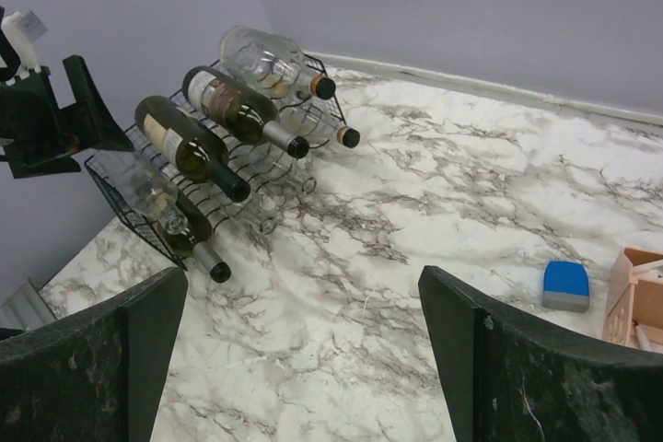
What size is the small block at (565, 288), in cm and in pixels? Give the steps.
Real size: about 5.7 cm
Edge pixels: (563, 311), (569, 260)
Size in the image = sqrt((569 - 563)^2 + (311 - 260)^2) = 51 px
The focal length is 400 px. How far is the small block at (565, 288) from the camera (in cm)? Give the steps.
Distance = focal length * real size / size in the image = 400 * 5.7 / 51 = 44.7 cm
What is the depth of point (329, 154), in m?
0.693
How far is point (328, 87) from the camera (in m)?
0.528
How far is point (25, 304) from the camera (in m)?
0.717
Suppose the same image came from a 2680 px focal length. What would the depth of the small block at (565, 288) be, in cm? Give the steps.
Distance = focal length * real size / size in the image = 2680 * 5.7 / 51 = 299.5 cm
